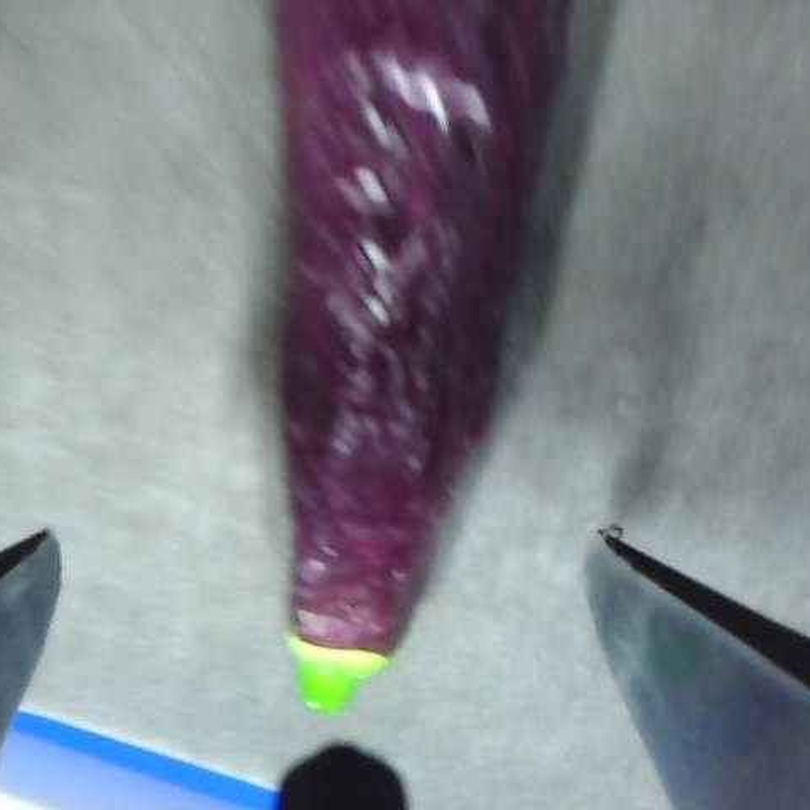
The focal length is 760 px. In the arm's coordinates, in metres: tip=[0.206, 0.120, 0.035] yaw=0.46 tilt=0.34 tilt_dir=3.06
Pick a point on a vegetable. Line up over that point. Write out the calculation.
Vegetable: at (415, 100)
Where the gripper would land: (332, 545)
Offset right in the picture ≈ 0.014 m
Offset up in the picture ≈ 0.072 m
Picture right, in the arm's axes = (cos(yaw), sin(yaw)) = (cos(0.46), sin(0.46)) = (0.896, 0.444)
Picture up, in the arm's axes = (-sin(yaw), cos(yaw)) = (-0.444, 0.896)
Move = offset right * picture right + offset up * picture up = 0.014 * (0.896, 0.444) + 0.072 * (-0.444, 0.896) = (-0.019, 0.071) m
Target = tip + move = (0.206, 0.120) + (-0.019, 0.071) = (0.187, 0.191) m
Distance to move = sqrt((-0.019)^2 + 0.071^2) = 0.073 m
Lined up before moving (within 0.02 m)? 0.073 >= 0.02, so no
